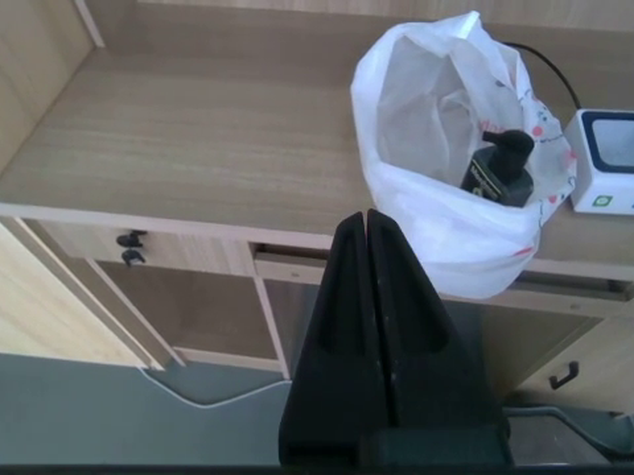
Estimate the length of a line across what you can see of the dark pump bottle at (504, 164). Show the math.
Actual span ≈ 5.6 cm
Endpoints: (475, 153), (530, 175)
Span in pixels = √((530 − 475)² + (175 − 153)²) = 59 px
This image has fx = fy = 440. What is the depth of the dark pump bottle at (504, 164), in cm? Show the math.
Depth = focal length × actual span / span in pixels = 440 × 5.6 / 59 = 41.8 cm
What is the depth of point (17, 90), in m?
0.556
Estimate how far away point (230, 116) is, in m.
0.603
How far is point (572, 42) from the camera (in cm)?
71.2
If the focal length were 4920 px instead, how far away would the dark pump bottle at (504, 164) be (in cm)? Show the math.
Depth = focal length × actual span / span in pixels = 4920 × 5.6 / 59 = 467.0 cm
